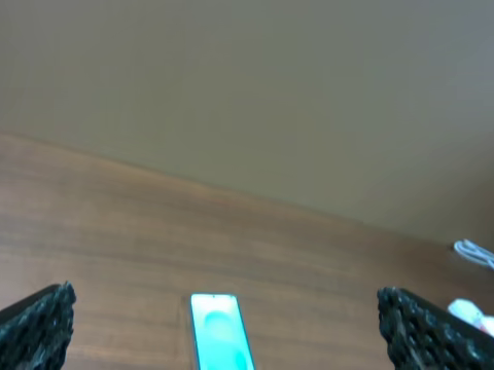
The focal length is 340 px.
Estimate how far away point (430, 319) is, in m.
0.077
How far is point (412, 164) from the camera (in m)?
0.705
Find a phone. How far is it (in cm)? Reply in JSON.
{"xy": [223, 354], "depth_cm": 39.8}
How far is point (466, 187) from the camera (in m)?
0.753
